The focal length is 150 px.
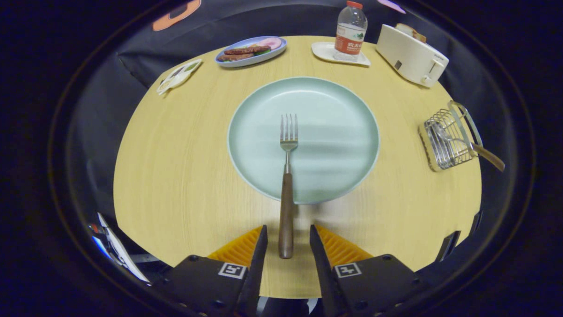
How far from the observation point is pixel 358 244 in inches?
5.92

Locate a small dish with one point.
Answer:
(178,76)

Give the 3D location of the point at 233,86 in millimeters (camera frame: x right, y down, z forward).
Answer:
(-104, -179, 276)

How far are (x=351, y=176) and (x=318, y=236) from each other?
0.098 m

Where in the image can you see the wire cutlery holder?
[446, 139]

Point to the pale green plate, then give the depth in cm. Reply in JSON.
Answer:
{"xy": [333, 131], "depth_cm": 20.3}

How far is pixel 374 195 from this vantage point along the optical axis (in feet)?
0.555

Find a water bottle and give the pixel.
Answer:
(350, 31)

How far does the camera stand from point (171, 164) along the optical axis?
22.9 centimetres

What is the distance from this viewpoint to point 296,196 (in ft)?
0.574

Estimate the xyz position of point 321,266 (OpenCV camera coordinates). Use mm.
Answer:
(28, 93, 81)

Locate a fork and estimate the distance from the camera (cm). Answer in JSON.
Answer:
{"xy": [286, 179], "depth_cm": 16.5}

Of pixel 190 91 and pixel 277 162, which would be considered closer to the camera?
pixel 277 162

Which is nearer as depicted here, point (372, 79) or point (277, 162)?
point (277, 162)

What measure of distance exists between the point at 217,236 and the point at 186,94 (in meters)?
0.378

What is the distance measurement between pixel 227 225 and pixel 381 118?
312 millimetres

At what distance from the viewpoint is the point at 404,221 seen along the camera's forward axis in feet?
0.476

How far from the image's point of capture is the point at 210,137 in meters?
0.234

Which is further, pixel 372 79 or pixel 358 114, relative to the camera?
pixel 372 79

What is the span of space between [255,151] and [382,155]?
0.184 meters

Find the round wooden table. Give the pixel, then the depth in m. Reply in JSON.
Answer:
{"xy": [184, 169], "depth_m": 0.221}

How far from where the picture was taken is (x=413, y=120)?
7.72 inches

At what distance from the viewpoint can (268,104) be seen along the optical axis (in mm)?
229
